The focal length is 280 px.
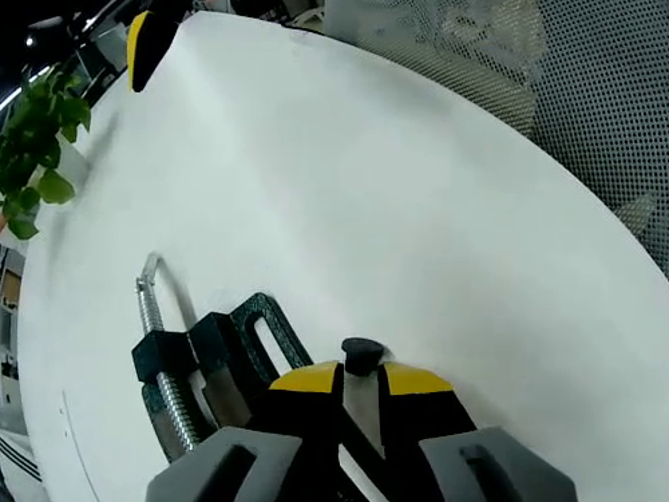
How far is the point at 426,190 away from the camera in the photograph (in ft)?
0.501

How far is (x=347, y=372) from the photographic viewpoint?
12.9 cm

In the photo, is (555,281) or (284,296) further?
(284,296)

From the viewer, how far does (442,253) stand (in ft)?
0.447

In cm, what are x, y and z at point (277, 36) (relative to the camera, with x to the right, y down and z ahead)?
(-9.2, -31.8, 32.9)

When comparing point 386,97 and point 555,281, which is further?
point 386,97

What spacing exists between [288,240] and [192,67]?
1.625ft

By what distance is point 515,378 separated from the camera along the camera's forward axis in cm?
10.1

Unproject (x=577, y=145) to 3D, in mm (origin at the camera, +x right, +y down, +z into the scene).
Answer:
(169, -74, 134)

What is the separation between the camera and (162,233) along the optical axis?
22.1 cm

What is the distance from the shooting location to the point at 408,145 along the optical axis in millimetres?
169

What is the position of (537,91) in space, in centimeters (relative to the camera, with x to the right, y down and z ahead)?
(14.3, -11.5, 14.0)

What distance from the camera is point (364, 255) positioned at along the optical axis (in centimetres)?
15.0

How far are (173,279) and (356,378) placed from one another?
0.156m

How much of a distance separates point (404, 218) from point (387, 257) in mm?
24

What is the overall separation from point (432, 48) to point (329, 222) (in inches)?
7.01

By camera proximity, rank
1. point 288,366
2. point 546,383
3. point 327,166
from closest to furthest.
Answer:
point 546,383 → point 288,366 → point 327,166

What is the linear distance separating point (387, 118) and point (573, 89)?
5.60 inches

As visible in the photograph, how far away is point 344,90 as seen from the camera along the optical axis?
0.701 feet

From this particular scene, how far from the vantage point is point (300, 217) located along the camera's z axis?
0.174 meters

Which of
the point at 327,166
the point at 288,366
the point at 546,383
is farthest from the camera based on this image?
the point at 327,166

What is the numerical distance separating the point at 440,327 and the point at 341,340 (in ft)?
0.160

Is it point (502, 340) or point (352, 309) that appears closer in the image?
point (502, 340)
